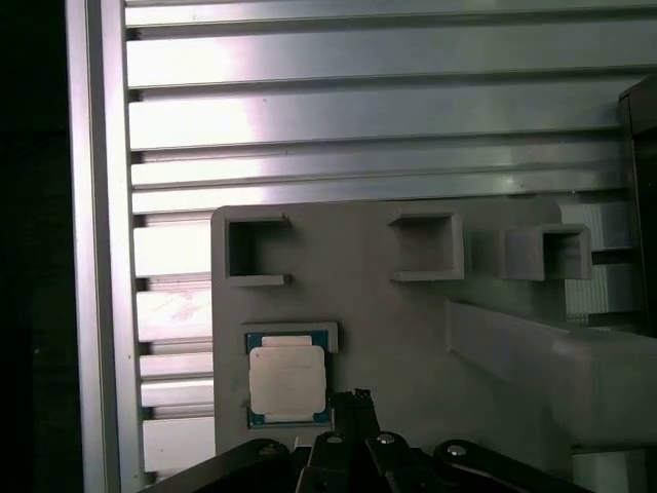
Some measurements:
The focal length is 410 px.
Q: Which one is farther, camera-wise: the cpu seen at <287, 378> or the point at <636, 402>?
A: the cpu seen at <287, 378>
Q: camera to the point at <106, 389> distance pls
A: 25.0 cm
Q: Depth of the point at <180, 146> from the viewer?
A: 25.6 cm
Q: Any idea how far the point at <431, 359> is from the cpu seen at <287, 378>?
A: 8.8 cm
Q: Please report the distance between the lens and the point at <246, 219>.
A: 21.1 cm
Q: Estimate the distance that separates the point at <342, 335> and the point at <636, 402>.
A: 15.7 cm
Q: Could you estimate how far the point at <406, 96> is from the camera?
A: 25.9 cm
